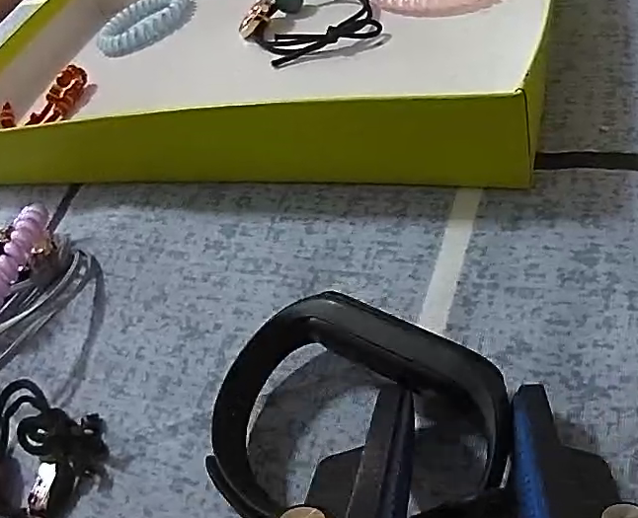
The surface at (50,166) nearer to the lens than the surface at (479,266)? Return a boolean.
False
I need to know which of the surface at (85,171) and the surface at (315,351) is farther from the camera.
The surface at (85,171).
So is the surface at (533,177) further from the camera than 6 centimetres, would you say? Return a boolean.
True
